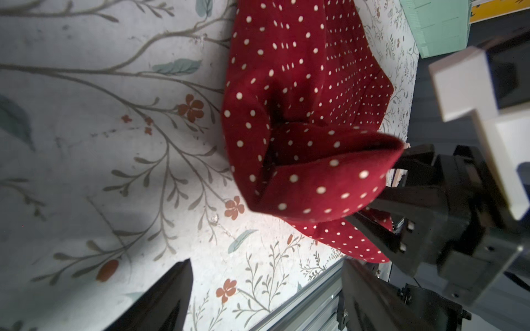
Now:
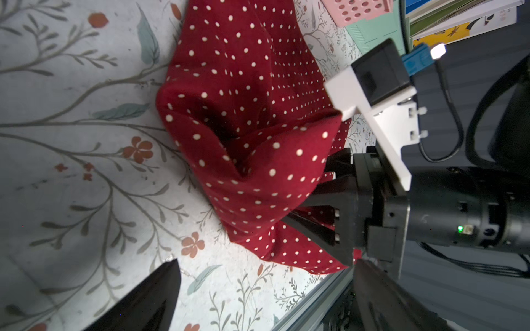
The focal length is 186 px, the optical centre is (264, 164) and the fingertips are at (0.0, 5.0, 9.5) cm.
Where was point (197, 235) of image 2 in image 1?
[239, 199]
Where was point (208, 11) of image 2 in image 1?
out of view
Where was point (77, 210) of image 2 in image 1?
[140, 162]
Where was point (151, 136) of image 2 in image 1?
[202, 95]
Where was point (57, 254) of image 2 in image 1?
[125, 201]
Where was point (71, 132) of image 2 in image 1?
[134, 84]
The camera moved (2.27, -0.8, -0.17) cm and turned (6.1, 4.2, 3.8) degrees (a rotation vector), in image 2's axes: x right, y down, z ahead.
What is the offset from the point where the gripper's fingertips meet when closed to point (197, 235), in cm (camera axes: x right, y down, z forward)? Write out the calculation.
Same point in image 1: (239, 199)
Lens distortion: small
Without the rotation = (239, 199) rotated by (-6.1, -4.2, -3.8) degrees = (227, 223)
Parallax in x = 227 - 197 = 30 px
Pixels from centre = 227 - 264 = -37 px
Depth = (focal length * move right - pixels from centre * move ahead) / parallax = (186 * 2.27 - (-37) * (-0.17)) / 30 = (422.22 - 6.29) / 30 = 415.93 / 30 = 13.9 cm
Right of the camera ~ -5.0 cm
Down from the camera ~ 4.9 cm
Offset = (right, down, depth) - fingertips = (-5.0, 4.9, 13.9) - (0.0, 5.0, 9.5) = (-5.0, -0.1, 4.4) cm
Between the fingers? no
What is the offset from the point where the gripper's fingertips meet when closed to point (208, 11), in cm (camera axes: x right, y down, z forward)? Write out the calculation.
Same point in image 1: out of view, so can't triangulate
Estimated depth ~ 13.8 cm
Right of the camera ~ -4.1 cm
Down from the camera ~ -10.7 cm
Offset = (right, down, depth) - fingertips = (-4.1, -10.7, 13.8) - (0.0, 5.0, 9.5) = (-4.1, -15.7, 4.3) cm
Between the fingers? no
